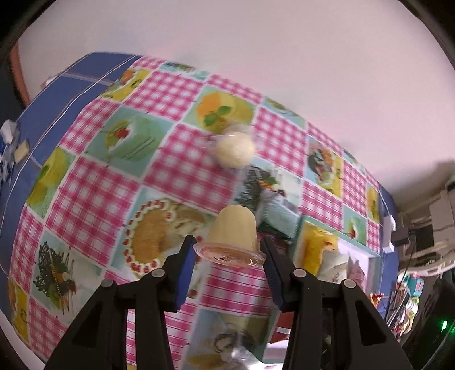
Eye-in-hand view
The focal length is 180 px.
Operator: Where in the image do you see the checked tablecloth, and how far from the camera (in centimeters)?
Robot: [93, 196], 18.7 cm
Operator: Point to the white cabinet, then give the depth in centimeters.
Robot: I don't see any white cabinet in this image.
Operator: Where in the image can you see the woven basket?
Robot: This photo doesn't show any woven basket.
